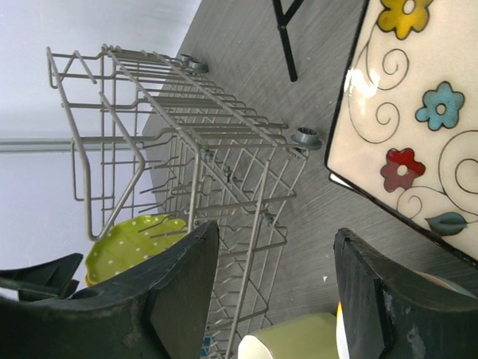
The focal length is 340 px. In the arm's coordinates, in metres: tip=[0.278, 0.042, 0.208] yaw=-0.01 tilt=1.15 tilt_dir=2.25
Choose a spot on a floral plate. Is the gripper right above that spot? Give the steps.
Floral plate: pixel (472, 139)
Spot straight below the gripper: (468, 203)
Error right in the picture ≈ 0.001 m
Error up in the picture ≈ 0.045 m
Picture right, in the arm's axes = (cos(yaw), sin(yaw)) = (cos(-0.01), sin(-0.01)) = (1.000, -0.010)
Picture up, in the arm's axes = (-sin(yaw), cos(yaw)) = (0.010, 1.000)
Move = error right × picture right + error up × picture up = 0.001 × (1.000, -0.010) + 0.045 × (0.010, 1.000) = (0.001, 0.045) m
Goal = tip + move = (0.278, 0.042) + (0.001, 0.045) = (0.279, 0.087) m
Length of the move = √(0.001² + 0.045²) = 0.045 m
Lined up (within 0.02 m)? 0.045 ≥ 0.02, so no
